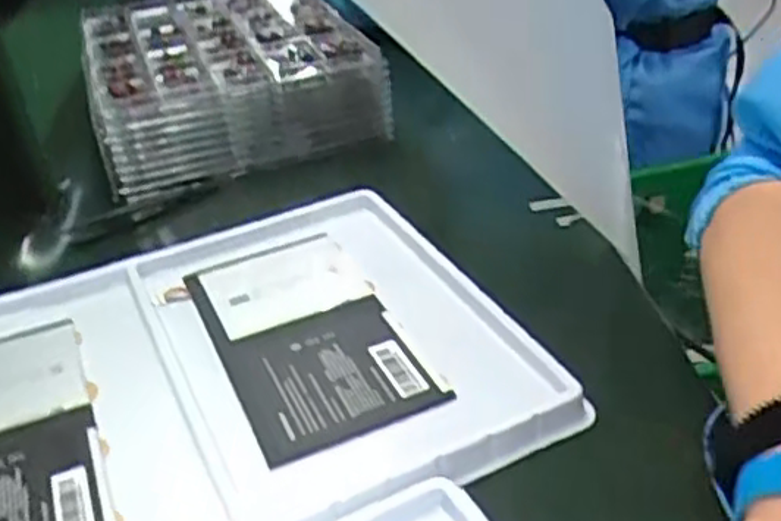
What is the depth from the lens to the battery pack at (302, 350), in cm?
45.0
